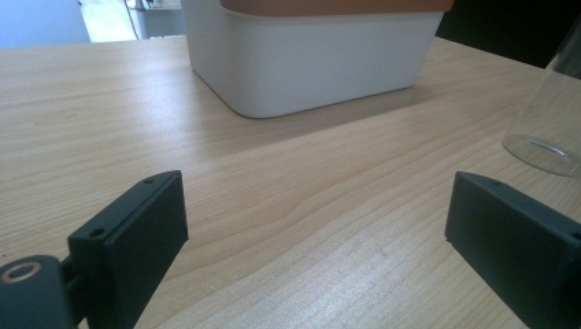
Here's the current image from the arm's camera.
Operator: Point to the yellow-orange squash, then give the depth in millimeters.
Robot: No yellow-orange squash in view, so I can't say.
